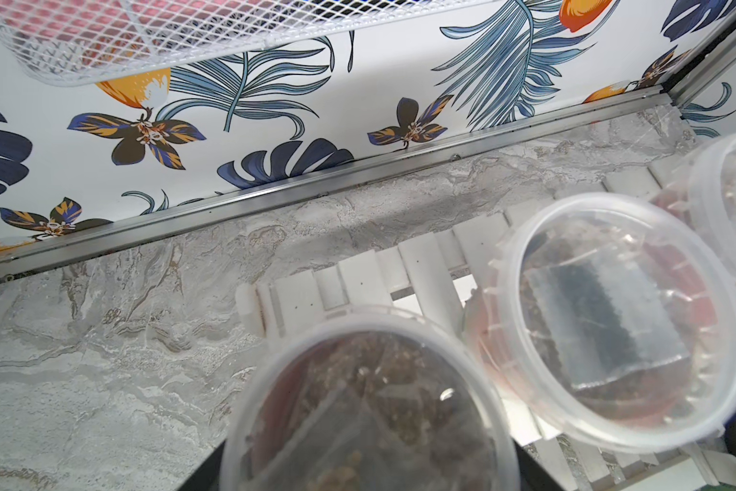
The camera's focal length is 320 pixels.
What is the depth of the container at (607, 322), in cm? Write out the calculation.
Physical size ~ 6.9 cm
Opposite edges: (556, 426), (680, 222)
Size in the image = sqrt((680 - 556)**2 + (426 - 222)**2) = 239 px
Distance = focal length * physical size / size in the image = 320 * 6.9 / 239 = 9.2 cm
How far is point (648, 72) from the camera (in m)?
0.551
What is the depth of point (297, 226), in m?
0.465
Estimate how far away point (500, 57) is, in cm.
42.4
